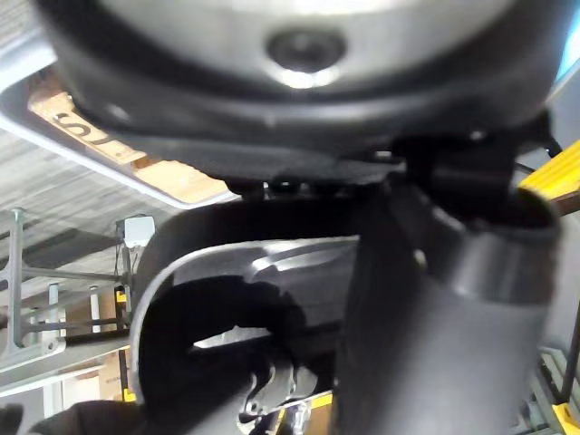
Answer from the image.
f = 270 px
In this image, the depth of the spot at 191,320 is roughly 4.1 inches.
Relative to the camera, the spot at 331,191 sits at a depth of 3.4 inches.
The depth of the spot at 194,221 is 3.5 inches.
The segment joining the spot at 188,159 and the spot at 331,191 has a length of 1.7 inches.
Measured from the camera, the farther of the spot at 340,72 and the spot at 85,412 is the spot at 85,412.
Measured in 3D, the distance from the spot at 340,72 to the spot at 85,412 is 4.6 inches.
The distance from the camera to the spot at 509,129 comes out to 2.1 inches.
The spot at 188,159 has a depth from the camera of 2.5 inches.
